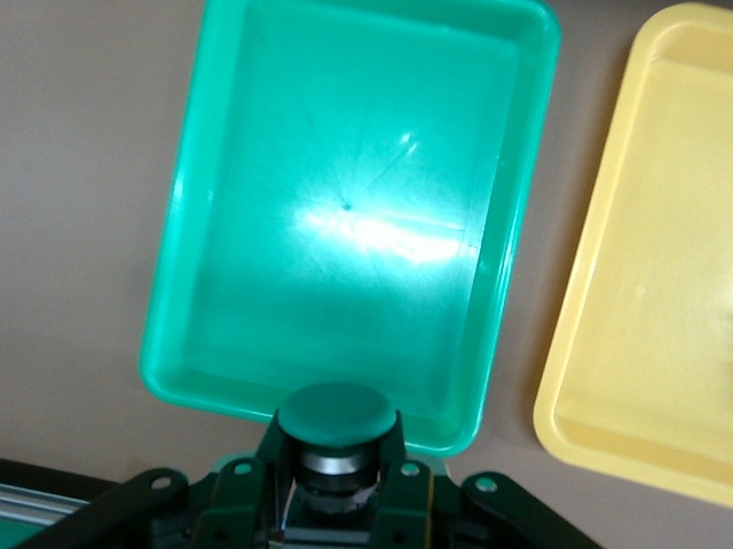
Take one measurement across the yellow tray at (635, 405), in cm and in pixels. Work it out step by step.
Actual size ≈ 30.7 cm
Opposite edges: (633, 47), (633, 478)
Apparent size = 478 − 47 = 431 px
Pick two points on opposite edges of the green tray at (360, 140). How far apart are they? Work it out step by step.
Actual size ≈ 24.8 cm
Opposite edges: (177, 169), (518, 233)
Apparent size = √((518 − 177)² + (233 − 169)²) = 347 px
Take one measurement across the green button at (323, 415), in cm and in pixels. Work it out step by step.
Actual size ≈ 3.8 cm
Opposite edges: (278, 415), (395, 415)
Apparent size = 395 − 278 = 117 px
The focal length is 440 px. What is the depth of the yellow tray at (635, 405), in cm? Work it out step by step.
Distance from the camera = focal length × actual size / apparent size = 440 × 30.7 / 431 = 31.3 cm
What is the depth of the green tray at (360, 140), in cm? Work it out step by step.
Distance from the camera = focal length × actual size / apparent size = 440 × 24.8 / 347 = 31.4 cm
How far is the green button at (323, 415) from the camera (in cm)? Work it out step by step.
Distance from the camera = focal length × actual size / apparent size = 440 × 3.8 / 117 = 14.3 cm
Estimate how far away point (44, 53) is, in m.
0.34
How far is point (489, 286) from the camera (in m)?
0.32
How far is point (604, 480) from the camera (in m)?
0.34
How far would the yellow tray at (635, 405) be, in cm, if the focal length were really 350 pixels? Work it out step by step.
Distance from the camera = focal length × actual size / apparent size = 350 × 30.7 / 431 = 24.9 cm
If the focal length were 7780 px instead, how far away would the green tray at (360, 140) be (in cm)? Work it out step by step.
Distance from the camera = focal length × actual size / apparent size = 7780 × 24.8 / 347 = 556.0 cm
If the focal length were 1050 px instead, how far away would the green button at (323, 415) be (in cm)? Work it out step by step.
Distance from the camera = focal length × actual size / apparent size = 1050 × 3.8 / 117 = 34.1 cm
